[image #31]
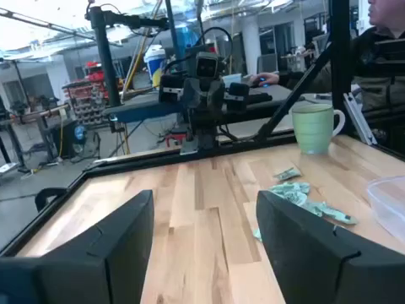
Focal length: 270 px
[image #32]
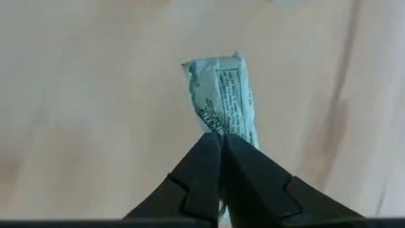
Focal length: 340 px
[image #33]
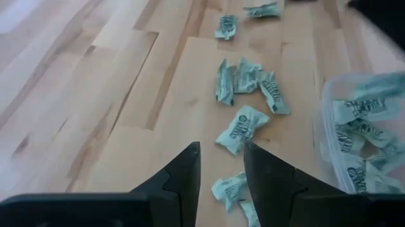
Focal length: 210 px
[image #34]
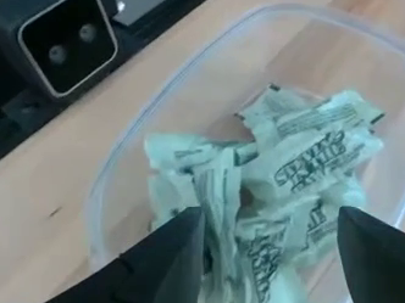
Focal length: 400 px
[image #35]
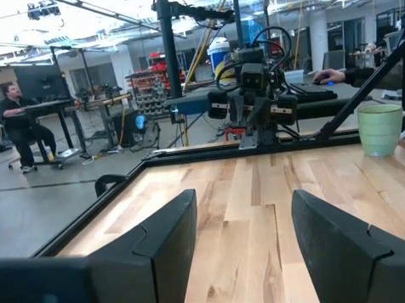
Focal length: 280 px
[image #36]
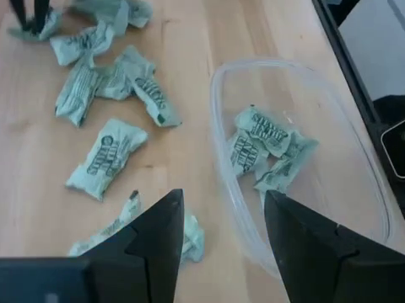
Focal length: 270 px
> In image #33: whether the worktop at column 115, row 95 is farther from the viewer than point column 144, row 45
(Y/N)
N
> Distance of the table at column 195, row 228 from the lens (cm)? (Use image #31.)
Somewhere near 40.0 cm.
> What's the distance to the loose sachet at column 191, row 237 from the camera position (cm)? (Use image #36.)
Maybe 16.7 cm.
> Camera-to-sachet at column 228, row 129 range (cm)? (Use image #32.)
Roughly 11.1 cm.
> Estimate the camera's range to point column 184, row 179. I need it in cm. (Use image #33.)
About 6.6 cm from the camera.
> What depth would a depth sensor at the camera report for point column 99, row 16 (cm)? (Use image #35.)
380.1 cm, roughly.
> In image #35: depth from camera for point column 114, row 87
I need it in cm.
About 389.5 cm from the camera.
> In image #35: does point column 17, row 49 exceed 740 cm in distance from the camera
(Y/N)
N
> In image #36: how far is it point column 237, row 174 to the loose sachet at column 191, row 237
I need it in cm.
It's about 5.1 cm.
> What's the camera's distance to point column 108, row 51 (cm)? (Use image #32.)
Point column 108, row 51 sits about 16.2 cm away.
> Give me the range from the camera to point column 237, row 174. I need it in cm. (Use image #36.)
It's about 18.5 cm away.
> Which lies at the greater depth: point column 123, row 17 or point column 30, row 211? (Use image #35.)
Point column 123, row 17 is farther.
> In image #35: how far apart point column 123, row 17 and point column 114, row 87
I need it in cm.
Roughly 92.5 cm.
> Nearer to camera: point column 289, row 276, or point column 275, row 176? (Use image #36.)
That would be point column 289, row 276.
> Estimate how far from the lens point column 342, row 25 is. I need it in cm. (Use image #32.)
Approximately 18.8 cm.
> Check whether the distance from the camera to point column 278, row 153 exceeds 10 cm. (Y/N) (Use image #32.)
Y
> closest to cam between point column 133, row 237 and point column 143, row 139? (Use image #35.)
Closer: point column 133, row 237
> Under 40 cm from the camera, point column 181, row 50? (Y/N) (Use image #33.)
Y
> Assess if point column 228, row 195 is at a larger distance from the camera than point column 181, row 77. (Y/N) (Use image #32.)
N
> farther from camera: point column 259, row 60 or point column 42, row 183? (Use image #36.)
Point column 259, row 60, it's more distant.
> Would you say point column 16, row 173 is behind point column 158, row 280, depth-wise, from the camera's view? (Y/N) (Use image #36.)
Y
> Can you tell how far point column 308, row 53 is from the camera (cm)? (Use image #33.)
Its depth is about 27.5 cm.
